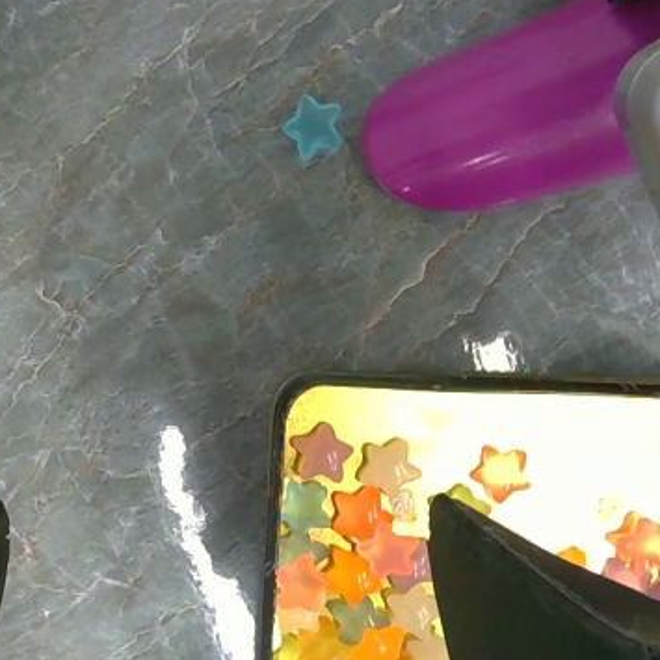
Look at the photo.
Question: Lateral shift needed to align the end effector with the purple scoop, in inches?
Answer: Right by 3.6 inches

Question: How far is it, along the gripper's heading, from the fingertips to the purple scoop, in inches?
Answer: 5.6 inches

